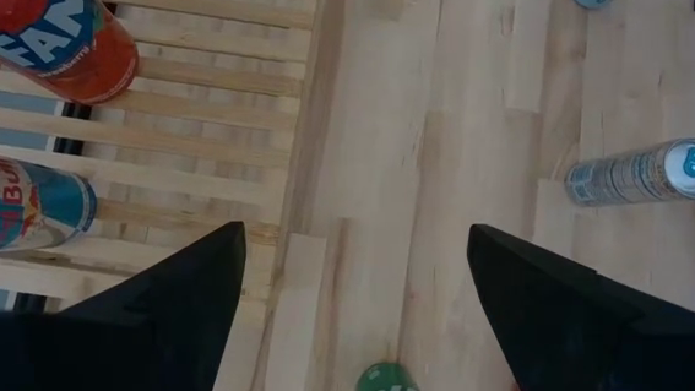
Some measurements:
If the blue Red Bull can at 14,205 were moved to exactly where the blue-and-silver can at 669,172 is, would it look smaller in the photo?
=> yes
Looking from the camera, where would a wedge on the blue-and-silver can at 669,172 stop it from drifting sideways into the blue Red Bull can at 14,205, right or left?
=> left
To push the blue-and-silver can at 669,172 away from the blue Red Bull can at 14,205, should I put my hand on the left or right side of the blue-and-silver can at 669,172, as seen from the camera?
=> left
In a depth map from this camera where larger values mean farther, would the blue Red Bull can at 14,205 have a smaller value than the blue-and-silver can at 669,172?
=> yes
